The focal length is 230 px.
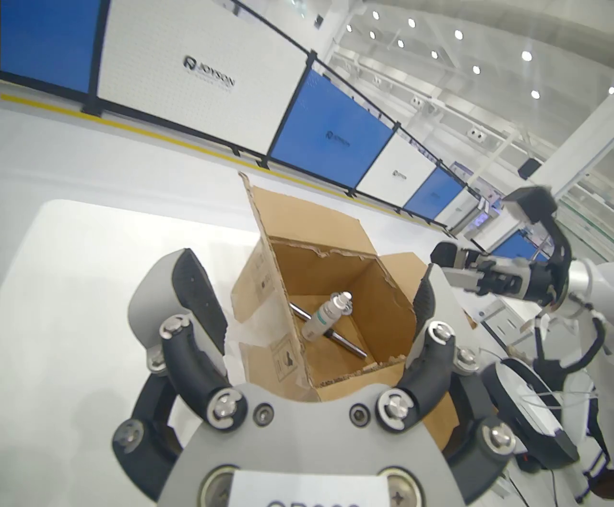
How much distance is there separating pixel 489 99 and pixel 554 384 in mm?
8470

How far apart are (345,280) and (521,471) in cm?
195.6

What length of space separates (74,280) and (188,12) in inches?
84.95

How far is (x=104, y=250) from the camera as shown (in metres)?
0.377

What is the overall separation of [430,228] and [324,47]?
6122mm

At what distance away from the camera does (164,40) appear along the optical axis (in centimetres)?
153.1

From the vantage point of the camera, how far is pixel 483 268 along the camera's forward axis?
11.24 inches

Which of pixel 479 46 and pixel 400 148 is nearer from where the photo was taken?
pixel 400 148

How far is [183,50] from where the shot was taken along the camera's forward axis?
1627 millimetres

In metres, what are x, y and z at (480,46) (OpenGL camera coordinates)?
(4.591, 5.681, -5.685)

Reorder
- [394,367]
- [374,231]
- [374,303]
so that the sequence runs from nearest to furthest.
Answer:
[394,367] < [374,303] < [374,231]

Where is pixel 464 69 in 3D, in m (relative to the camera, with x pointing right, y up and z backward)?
(4.451, 5.421, -6.318)

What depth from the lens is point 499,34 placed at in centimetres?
515.3

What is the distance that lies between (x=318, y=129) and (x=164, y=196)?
1878 millimetres

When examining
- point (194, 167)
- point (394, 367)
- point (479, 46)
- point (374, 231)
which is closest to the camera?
point (394, 367)

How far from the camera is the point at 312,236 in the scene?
17.71 inches

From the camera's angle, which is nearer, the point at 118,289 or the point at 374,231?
the point at 118,289

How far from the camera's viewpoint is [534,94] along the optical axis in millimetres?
5775

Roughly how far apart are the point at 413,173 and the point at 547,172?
4.106 m

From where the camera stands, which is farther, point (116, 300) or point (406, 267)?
point (406, 267)

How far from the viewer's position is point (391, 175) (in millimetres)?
3618

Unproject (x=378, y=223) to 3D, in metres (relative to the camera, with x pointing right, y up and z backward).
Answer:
(0.957, 0.436, -3.354)

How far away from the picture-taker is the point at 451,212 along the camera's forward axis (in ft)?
17.083
